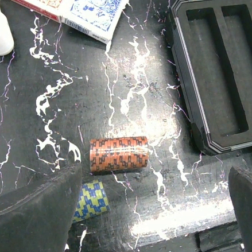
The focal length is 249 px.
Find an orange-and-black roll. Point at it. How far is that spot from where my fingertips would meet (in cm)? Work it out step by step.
Where the fingertips would meet: at (153, 169), depth ≈ 14.9 cm
Orange-and-black roll: at (118, 154), depth ≈ 28.9 cm
Forward = object depth − fingertip depth = 28.9 − 14.9 = 14.0 cm
Right of the fingertips ≈ -4.3 cm
Down from the fingertips ≈ -0.1 cm
Total distance = √(forward² + right² + down²) = √(14.0² + (-4.3)² + (-0.1)²) = 14.6 cm
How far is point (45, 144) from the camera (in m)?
0.31
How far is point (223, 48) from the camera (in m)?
0.33
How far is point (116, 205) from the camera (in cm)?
31.7
